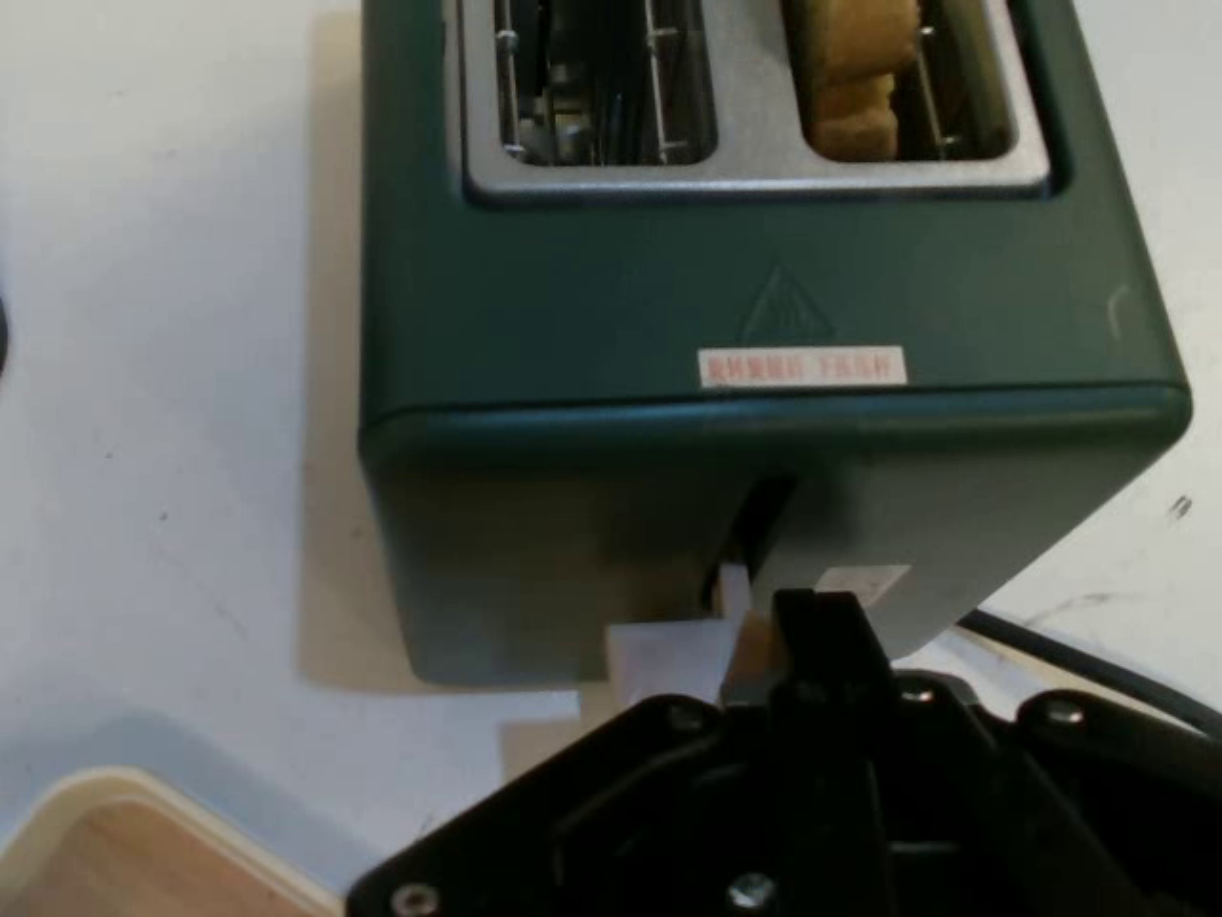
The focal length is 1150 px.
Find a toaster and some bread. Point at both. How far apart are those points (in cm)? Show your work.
Toaster: pixel (764, 381), depth ≈ 16.6 cm
Bread: pixel (860, 75), depth ≈ 18.4 cm
Offset in the image plane ≈ 5.2 cm
Depth offset = 18.4 - 16.6 = 1.8 cm
Straight-line distance = sqrt(offset in the image plane^2 + depth offset^2) = sqrt(5.2^2 + 1.8^2) = 5.5 cm
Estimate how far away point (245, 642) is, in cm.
30.7
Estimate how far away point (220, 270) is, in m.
0.350
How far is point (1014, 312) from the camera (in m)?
0.175
